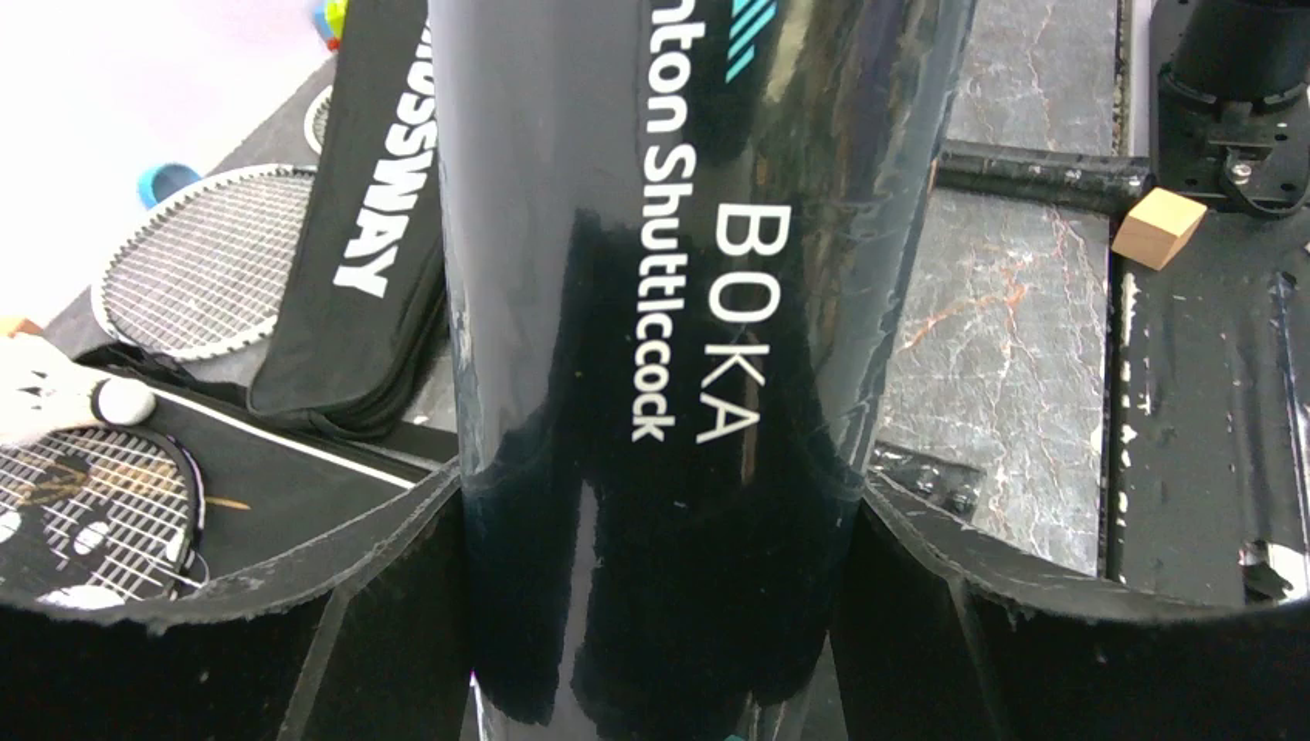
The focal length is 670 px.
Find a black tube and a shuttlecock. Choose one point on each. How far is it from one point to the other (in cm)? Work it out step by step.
Black tube: at (1080, 181), depth ≈ 35.1 cm
Shuttlecock: at (61, 394), depth ≈ 37.5 cm
Difference in the image plane ≈ 57.4 cm
Depth difference = 37.5 − 35.1 = 2.4 cm
Total distance = √(difference in the image plane² + depth difference²) = √(57.4² + 2.4²) = 57.5 cm
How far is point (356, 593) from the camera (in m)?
0.078
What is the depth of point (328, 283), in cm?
43.5
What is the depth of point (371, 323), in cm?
39.5
